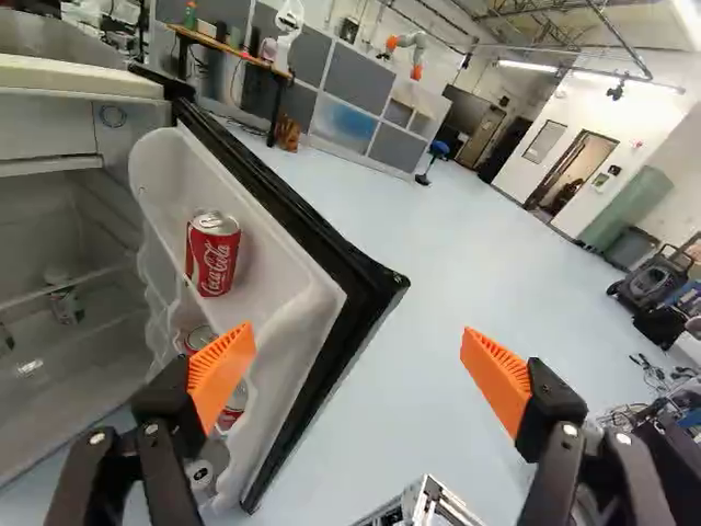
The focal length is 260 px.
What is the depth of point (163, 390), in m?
0.110
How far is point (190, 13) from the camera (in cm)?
223.9
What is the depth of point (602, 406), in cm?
160.4
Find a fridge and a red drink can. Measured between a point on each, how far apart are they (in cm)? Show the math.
Fridge: at (113, 158), depth: about 45.3 cm
Red drink can: at (213, 232), depth: about 28.4 cm
Difference across the image: about 32.2 cm
Depth difference = 45.3 - 28.4 = 16.9 cm
Total distance = sqrt(difference across the image^2 + depth difference^2) = sqrt(32.2^2 + 16.9^2) = 36.4 cm
